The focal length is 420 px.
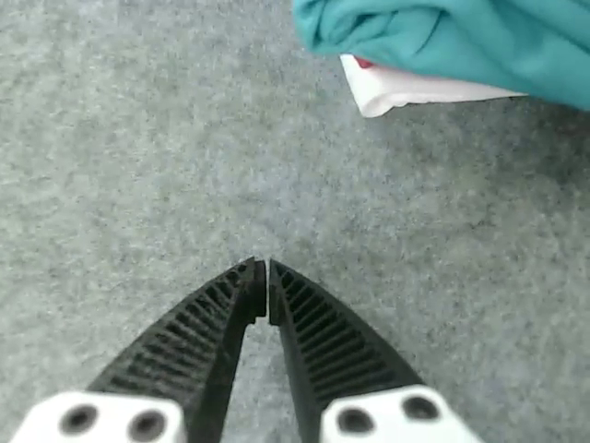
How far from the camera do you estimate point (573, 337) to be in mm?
128

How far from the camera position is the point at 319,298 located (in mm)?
111

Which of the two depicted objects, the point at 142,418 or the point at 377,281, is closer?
the point at 142,418

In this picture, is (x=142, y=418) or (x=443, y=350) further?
(x=443, y=350)

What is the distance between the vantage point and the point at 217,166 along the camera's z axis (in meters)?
0.14

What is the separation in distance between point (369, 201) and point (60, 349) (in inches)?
4.35

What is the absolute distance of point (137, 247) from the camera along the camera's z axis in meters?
0.14

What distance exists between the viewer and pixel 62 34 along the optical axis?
0.14 metres

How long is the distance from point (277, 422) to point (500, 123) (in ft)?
0.39

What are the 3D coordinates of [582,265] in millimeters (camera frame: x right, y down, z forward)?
(91, 15, 130)

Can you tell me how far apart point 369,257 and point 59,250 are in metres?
0.10

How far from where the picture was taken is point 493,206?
0.13 metres

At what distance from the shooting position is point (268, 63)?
0.14 metres

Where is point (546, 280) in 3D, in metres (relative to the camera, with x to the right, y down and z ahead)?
(0.079, 0.019, 0.130)

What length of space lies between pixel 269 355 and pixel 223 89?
0.288 ft

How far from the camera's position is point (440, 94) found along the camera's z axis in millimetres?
119

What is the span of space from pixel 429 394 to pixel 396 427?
1.1 centimetres

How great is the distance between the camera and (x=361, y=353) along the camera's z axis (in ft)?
0.30

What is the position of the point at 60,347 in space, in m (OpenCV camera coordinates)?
(-0.074, 0.042, 0.136)

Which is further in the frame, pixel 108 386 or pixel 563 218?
pixel 563 218
